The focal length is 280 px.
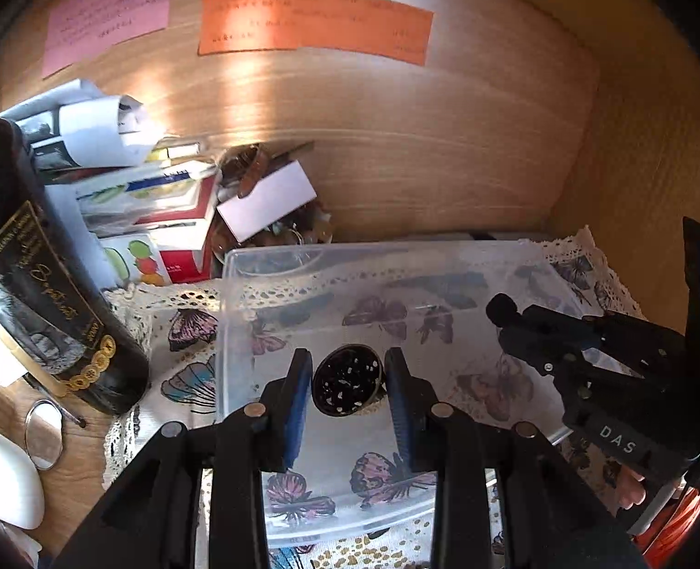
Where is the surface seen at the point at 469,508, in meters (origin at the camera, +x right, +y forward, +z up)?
(0.024, 0.039, -0.045)

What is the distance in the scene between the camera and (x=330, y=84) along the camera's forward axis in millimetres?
207

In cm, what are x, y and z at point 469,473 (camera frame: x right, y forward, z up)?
(2.7, 4.9, -4.2)

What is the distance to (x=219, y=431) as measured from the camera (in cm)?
6.3

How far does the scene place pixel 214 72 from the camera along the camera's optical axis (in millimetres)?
168

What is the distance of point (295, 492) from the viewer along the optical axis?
0.133 metres

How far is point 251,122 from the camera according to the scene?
8.39 inches

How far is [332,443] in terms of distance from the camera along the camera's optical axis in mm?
158

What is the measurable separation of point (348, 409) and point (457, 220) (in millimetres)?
326

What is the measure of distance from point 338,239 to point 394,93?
178 mm

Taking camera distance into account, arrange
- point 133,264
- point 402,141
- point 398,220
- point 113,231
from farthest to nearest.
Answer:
1. point 398,220
2. point 402,141
3. point 133,264
4. point 113,231

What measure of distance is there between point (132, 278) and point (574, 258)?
536mm

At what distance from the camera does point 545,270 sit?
0.205m

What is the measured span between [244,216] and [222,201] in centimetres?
2.1

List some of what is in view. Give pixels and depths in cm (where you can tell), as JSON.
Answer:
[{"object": "round black disc", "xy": [348, 379], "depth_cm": 11.5}, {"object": "clear plastic bin", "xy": [238, 319]}, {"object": "butterfly-print lace cloth", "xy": [182, 329]}]

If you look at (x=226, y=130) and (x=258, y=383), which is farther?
(x=226, y=130)

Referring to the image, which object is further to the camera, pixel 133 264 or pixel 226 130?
pixel 226 130

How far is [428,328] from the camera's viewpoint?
23.4 centimetres
